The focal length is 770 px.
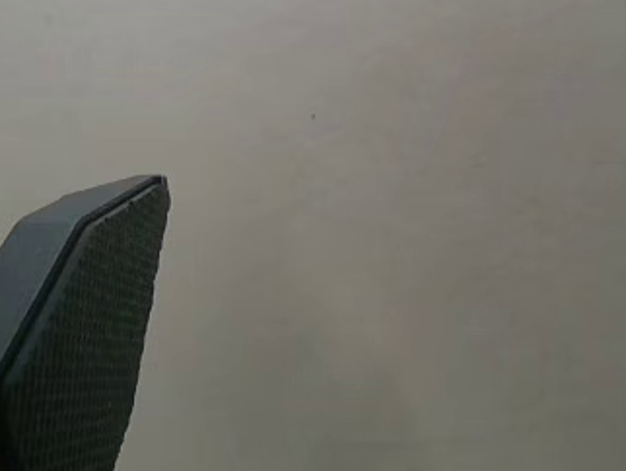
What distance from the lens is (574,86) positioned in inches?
7.26

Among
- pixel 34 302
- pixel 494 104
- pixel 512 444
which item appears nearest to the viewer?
pixel 34 302

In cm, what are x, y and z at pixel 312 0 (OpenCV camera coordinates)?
(0.0, -6.2, 19.6)

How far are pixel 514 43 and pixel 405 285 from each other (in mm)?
76

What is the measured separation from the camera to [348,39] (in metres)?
0.190

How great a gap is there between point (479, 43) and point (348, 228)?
66 millimetres

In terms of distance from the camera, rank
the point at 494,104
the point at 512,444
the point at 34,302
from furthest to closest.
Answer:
1. the point at 494,104
2. the point at 512,444
3. the point at 34,302

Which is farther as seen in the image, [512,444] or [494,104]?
[494,104]

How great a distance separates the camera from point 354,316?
15.1cm

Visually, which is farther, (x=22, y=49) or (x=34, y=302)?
(x=22, y=49)

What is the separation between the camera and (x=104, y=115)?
17.5 cm

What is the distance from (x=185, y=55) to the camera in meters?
0.185

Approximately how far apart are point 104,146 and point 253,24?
5.0 cm

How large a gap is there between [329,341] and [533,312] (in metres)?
0.041

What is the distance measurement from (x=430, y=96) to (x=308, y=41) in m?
0.034

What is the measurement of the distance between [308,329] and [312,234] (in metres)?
0.022

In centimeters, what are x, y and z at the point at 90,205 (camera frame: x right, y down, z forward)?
(-2.4, -0.3, 8.5)

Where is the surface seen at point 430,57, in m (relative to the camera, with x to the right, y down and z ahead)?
(0.030, -0.045, 0.188)

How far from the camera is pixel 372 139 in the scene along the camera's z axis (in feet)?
0.574

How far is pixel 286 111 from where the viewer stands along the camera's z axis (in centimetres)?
17.8

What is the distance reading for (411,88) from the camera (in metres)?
0.183

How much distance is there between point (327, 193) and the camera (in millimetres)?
167

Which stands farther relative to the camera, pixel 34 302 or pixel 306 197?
pixel 306 197
